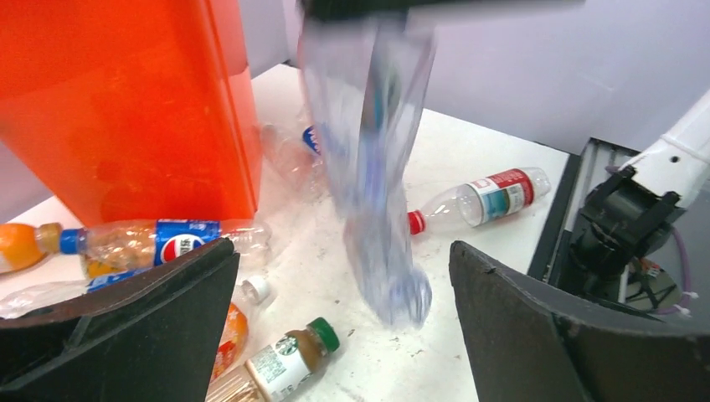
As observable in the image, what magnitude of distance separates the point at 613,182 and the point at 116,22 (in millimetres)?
515

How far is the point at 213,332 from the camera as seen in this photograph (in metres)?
0.12

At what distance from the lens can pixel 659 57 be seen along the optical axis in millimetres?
557

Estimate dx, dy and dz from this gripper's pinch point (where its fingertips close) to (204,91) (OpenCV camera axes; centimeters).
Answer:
(-14.5, -13.2, 21.5)

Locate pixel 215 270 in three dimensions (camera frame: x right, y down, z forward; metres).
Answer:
(-0.048, 0.023, 0.127)

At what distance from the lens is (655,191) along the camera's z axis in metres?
0.38

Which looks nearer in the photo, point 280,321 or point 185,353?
point 185,353

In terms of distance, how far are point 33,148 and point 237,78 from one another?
0.761 ft

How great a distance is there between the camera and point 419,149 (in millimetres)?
676

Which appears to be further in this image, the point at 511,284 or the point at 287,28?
the point at 287,28

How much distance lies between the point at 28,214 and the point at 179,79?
0.43 metres

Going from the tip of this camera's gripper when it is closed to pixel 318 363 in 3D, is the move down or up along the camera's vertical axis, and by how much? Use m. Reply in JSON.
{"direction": "down", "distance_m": 0.148}

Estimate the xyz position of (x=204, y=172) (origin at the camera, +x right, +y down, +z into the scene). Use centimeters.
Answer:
(-18.0, -4.1, 43.9)

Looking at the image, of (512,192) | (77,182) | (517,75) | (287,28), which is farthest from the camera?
(287,28)

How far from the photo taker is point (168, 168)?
0.42 meters

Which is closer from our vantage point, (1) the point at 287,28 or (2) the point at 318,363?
(2) the point at 318,363

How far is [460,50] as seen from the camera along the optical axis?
71.5 centimetres

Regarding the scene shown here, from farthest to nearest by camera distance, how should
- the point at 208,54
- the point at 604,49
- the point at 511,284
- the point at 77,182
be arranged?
1. the point at 604,49
2. the point at 77,182
3. the point at 208,54
4. the point at 511,284

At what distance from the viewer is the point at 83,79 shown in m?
0.33

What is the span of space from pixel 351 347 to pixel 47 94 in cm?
40.3

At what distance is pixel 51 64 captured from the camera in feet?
1.04

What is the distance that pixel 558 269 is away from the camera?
1.601ft

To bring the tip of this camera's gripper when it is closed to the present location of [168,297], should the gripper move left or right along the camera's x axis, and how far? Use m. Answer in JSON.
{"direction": "left", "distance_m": 0.044}

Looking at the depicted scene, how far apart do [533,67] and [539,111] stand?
0.293 feet

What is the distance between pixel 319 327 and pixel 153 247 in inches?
8.55

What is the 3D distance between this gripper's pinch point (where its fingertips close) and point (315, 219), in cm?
40.9

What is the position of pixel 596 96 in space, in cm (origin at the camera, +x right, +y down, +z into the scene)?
(43.2, -19.3, 63.5)
